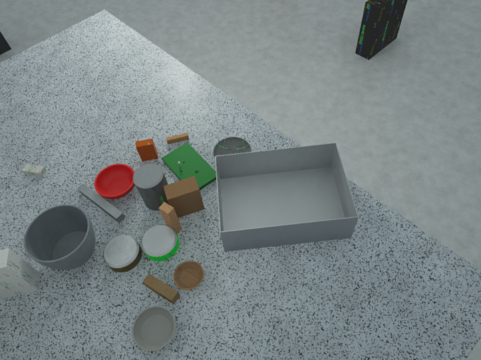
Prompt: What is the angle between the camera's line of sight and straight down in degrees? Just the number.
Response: 36

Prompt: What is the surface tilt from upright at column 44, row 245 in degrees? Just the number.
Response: 18

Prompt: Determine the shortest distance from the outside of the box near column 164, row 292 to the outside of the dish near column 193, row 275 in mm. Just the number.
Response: 10

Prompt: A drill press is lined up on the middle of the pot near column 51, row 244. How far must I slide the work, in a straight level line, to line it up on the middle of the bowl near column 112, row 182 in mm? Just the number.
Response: 199

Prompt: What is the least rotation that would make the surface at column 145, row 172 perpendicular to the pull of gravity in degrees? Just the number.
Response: 0

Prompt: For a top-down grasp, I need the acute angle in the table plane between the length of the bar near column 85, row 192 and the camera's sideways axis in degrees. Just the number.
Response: 38

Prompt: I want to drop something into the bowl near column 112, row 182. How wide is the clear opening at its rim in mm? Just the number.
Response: 98

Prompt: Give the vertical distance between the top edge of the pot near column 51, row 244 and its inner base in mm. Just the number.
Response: 90

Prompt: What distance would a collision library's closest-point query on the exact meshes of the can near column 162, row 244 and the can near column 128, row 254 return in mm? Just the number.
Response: 6

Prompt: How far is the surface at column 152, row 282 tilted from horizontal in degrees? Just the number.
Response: 1

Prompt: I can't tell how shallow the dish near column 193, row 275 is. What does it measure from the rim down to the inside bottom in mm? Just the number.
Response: 14

